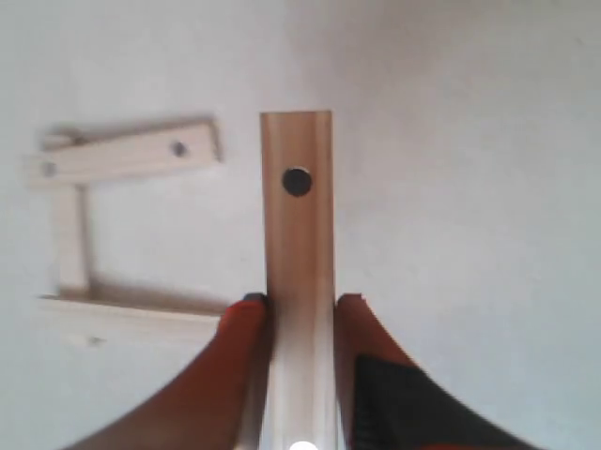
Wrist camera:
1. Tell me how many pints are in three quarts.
Six pints
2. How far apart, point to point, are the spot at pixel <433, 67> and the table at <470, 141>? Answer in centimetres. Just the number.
3.2
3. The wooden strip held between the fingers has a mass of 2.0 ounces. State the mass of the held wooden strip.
Its mass is 2.0 ounces.
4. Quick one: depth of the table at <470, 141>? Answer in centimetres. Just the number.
18.3
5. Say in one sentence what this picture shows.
A flat wooden strip with a dark round spot near its end is held up between two dark gripper fingers, above a pale surface with more wooden pieces on it.
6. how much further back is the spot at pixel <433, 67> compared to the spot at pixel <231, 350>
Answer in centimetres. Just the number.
10.0
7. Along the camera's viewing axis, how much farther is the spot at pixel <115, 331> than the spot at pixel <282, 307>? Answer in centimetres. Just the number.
13.9
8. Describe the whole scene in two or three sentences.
A light brown wooden strip is held upright in the frame between two dark, blurry fingers at the bottom. Behind it to the left, an assembly of pale wooden bars lies out of focus, joined in a shape open on one side. The background is a plain, pale grey surface.
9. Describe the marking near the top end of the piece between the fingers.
It has a single dark, round spot that looks like a hole.
